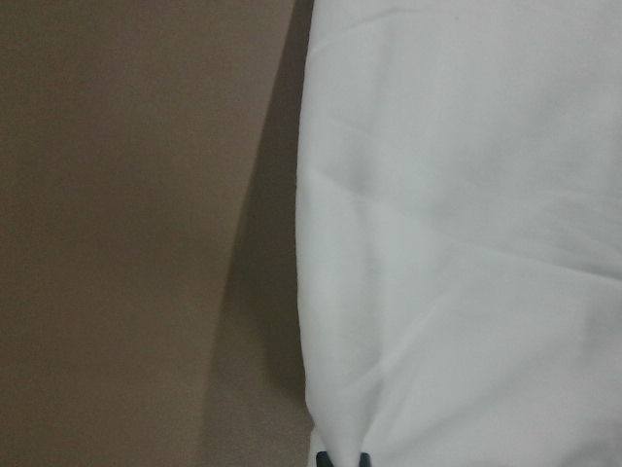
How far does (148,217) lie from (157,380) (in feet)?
0.21

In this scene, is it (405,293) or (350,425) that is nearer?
(350,425)

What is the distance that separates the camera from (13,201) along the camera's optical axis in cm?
17.0

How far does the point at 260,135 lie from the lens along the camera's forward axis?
189 mm

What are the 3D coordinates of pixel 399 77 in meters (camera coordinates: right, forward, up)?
(0.040, 0.202, 0.071)

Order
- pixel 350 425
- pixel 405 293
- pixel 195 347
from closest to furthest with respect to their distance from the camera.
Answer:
pixel 350 425 → pixel 195 347 → pixel 405 293

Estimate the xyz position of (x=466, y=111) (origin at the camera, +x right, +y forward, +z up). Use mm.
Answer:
(72, 209, 58)

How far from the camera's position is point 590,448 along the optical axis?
0.23 m

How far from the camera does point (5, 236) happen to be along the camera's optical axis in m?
0.17

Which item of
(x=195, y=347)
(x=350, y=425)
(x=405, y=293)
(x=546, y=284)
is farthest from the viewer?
(x=546, y=284)

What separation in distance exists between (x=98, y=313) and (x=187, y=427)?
5.8cm

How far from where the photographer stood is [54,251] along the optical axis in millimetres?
173

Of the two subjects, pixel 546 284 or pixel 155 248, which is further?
pixel 546 284

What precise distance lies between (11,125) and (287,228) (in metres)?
0.11

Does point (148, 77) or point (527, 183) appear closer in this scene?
point (148, 77)

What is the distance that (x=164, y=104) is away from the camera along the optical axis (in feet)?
0.59

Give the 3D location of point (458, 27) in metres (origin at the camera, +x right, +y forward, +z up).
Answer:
(0.067, 0.206, 0.095)

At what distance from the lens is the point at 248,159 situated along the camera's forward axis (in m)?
0.19

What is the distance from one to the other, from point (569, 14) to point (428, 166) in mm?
102

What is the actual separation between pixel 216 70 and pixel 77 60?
0.173ft

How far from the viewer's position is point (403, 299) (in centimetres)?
20.4

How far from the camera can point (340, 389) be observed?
0.557 ft

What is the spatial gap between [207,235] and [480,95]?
0.455 ft
